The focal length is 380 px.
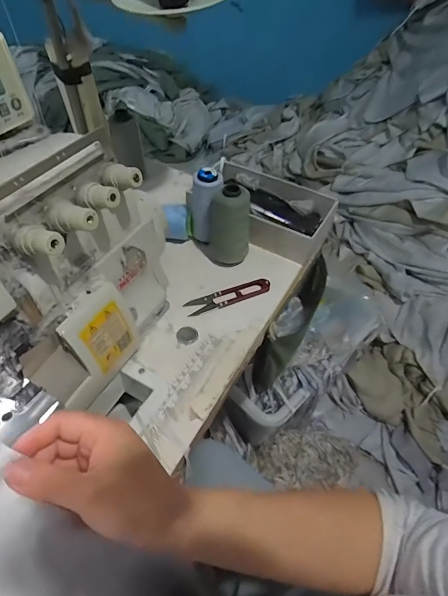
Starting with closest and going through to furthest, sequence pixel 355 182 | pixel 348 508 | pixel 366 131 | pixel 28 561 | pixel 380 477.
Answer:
pixel 28 561
pixel 348 508
pixel 380 477
pixel 355 182
pixel 366 131

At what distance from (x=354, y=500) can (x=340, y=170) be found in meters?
1.257

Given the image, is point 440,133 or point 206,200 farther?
point 440,133

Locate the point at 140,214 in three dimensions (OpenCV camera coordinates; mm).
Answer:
(-88, -88, 407)

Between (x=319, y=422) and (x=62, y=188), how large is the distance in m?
1.122

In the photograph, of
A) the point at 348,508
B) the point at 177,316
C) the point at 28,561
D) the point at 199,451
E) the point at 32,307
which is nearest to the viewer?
the point at 28,561

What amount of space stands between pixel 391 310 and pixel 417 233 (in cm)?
28.4

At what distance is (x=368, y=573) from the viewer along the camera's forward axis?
12.46 inches

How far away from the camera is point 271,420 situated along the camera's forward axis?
0.865m

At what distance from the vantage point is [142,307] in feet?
1.514

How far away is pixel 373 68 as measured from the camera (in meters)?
1.571

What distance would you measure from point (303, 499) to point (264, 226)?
0.346 metres

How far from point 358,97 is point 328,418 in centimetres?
130.2

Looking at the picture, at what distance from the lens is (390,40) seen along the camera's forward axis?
5.350 feet

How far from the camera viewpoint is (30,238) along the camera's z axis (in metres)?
0.276

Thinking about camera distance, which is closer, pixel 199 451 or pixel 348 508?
pixel 348 508

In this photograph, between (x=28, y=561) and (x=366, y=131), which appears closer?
(x=28, y=561)

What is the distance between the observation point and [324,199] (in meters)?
0.584

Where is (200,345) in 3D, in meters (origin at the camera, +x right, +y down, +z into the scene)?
(-0.028, 0.057, 0.465)

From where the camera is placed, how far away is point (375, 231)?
1355mm

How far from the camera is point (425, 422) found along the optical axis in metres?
1.227

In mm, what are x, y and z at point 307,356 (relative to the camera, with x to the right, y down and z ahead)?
(199, 139, 915)

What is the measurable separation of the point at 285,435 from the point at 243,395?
0.302 m
